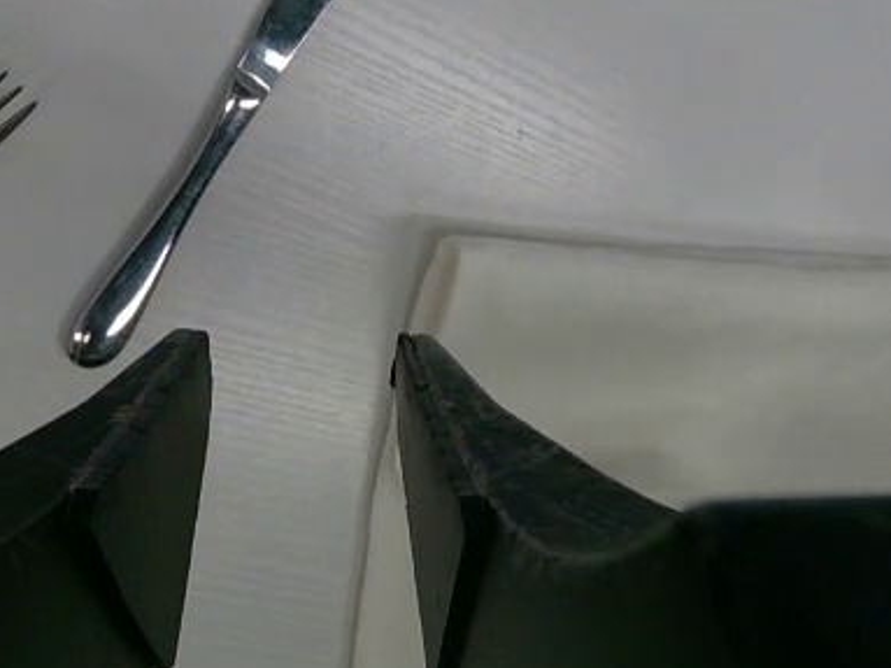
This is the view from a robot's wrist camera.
- how much left or right till im lined up with the knife @ (250, 96)
In cm, please.
- 1.9 cm to the left, more or less.
- if the hand moves 6 cm straight ahead, does it still fall short of the napkin @ (680, 352)
Reply YES or NO.
- YES
- From the wrist camera, does the napkin @ (680, 352) show up left or right of the gripper?
- Easy: right.
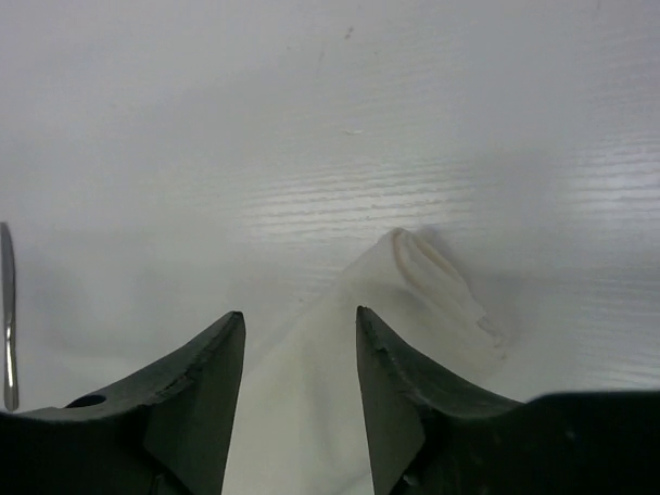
- how much left or right till im lined up with the cloth @ (432, 293)
In cm, please.
- 6.4 cm to the right, more or less.
- if the hand moves 10 cm straight ahead, does it still fall short of the cloth @ (432, 293)
Reply YES or NO.
- NO
- From the wrist camera, does the knife @ (7, 315) show up left or right of the gripper?
- Easy: left.
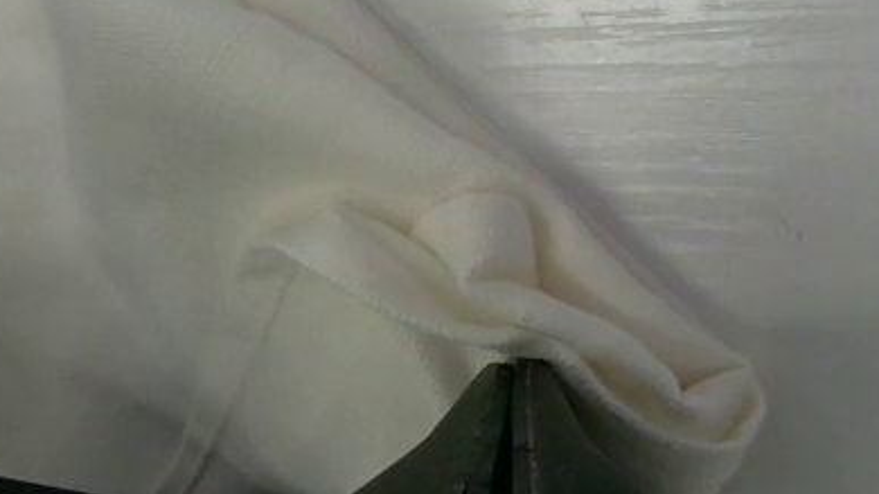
- how much left or right till im lined up with the napkin @ (116, 127)
In cm, please.
- 7.4 cm to the left, more or less.
- if the hand moves 2.7 cm straight ahead, does it still fall short of the napkin @ (116, 127)
Reply YES or NO.
- YES
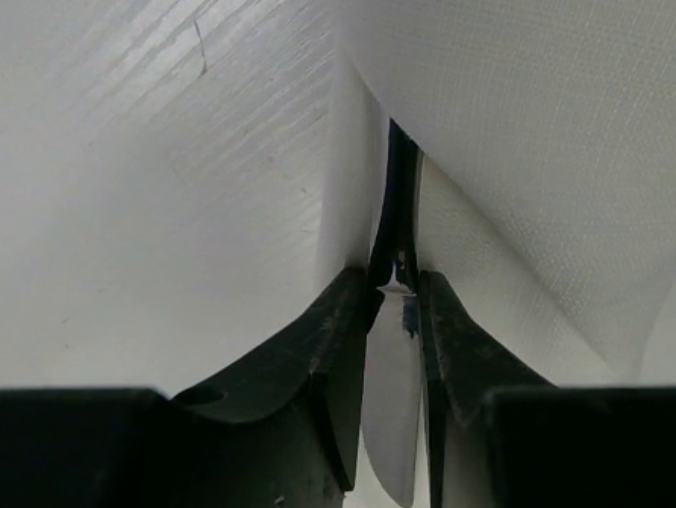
- how much left or right till im lined up with the case @ (564, 70)
In cm, please.
- 3.8 cm to the right, more or less.
- if the hand moves 1.2 cm straight ahead, does it still fall short of the case @ (564, 70)
Reply YES or NO.
- YES
